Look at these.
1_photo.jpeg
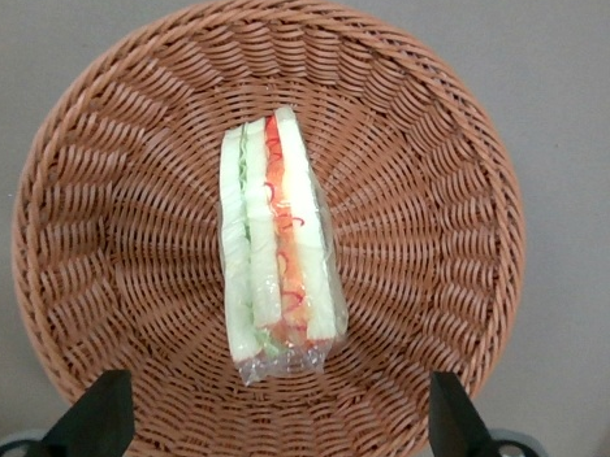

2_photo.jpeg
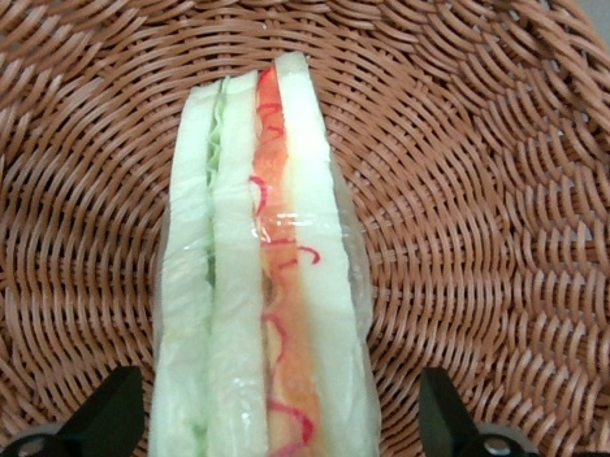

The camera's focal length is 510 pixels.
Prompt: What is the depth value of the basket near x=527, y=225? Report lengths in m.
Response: 0.206 metres.

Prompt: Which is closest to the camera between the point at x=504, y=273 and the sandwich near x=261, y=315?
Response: The sandwich near x=261, y=315.

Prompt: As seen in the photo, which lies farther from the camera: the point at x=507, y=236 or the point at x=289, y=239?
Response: The point at x=507, y=236.

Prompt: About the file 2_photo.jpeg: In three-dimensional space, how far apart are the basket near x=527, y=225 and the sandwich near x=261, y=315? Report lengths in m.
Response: 0.137 metres.

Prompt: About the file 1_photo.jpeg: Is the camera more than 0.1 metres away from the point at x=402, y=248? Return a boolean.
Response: True

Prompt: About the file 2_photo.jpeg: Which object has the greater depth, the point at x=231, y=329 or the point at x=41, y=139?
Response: The point at x=41, y=139.

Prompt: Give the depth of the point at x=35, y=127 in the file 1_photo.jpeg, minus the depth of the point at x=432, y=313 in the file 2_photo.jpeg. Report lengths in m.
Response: 0.116 metres.

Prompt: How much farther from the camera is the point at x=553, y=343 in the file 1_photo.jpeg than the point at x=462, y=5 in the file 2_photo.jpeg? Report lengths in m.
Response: 0.183 metres.

